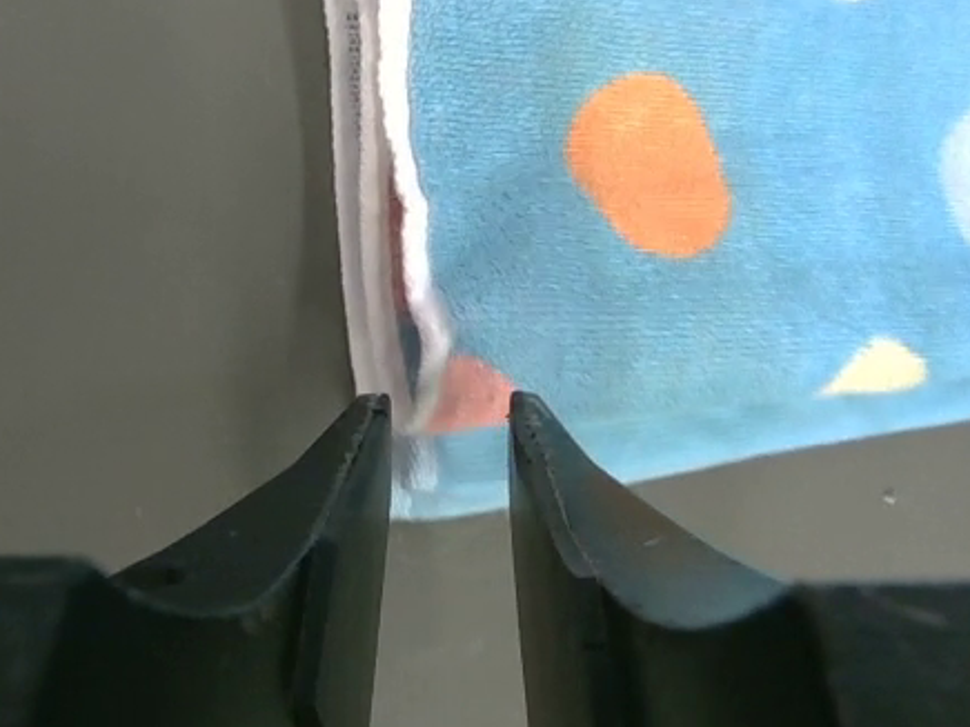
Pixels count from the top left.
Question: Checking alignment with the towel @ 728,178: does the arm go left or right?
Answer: right

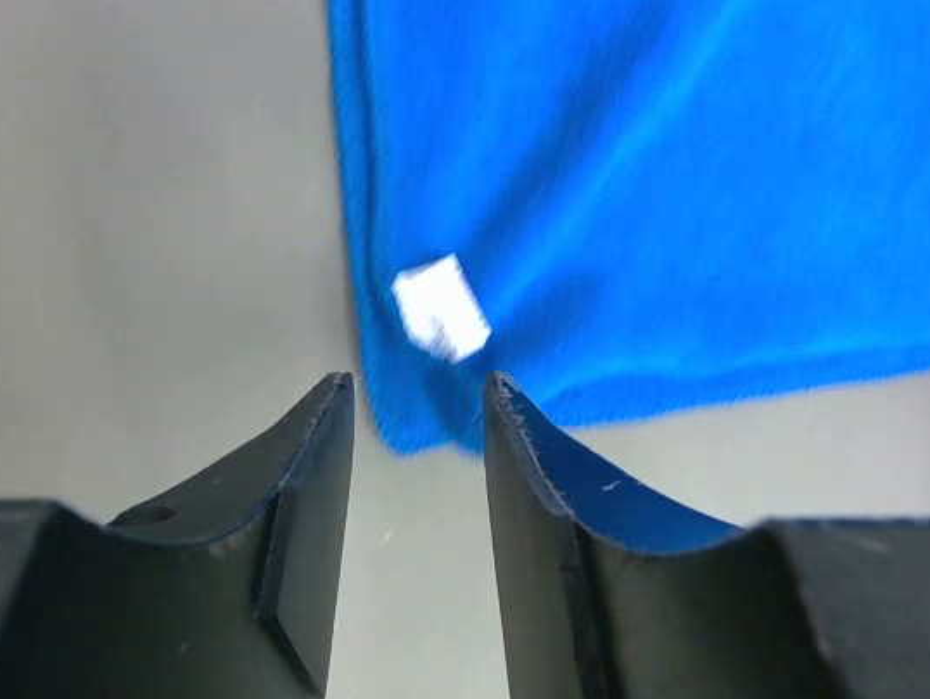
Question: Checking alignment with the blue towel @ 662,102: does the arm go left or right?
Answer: right

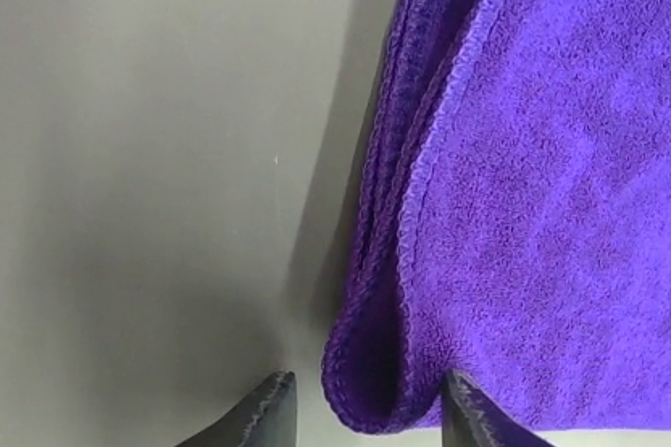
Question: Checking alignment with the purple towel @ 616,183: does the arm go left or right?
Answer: right

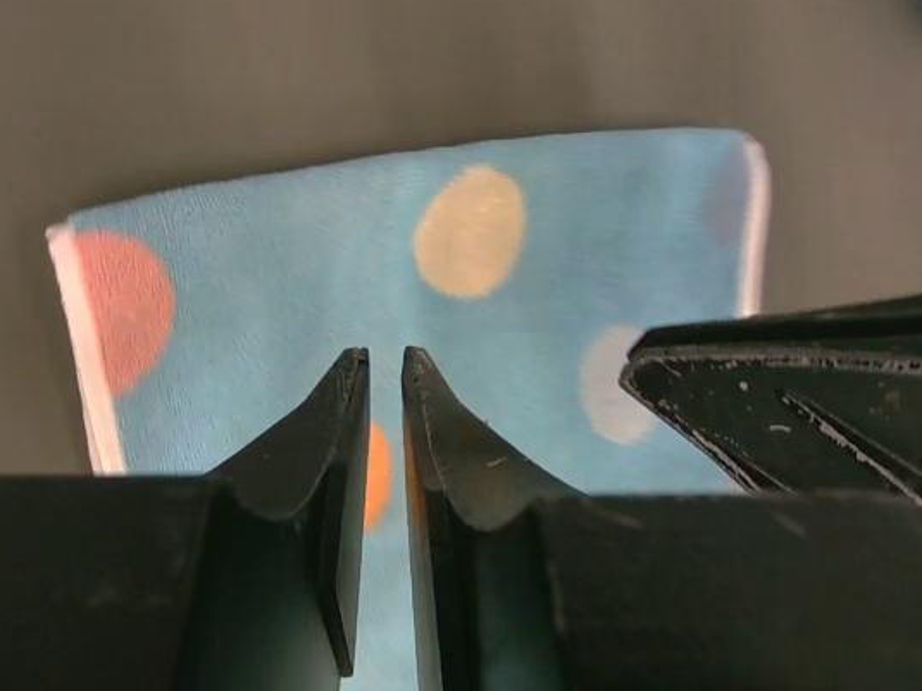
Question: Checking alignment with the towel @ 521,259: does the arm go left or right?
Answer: right

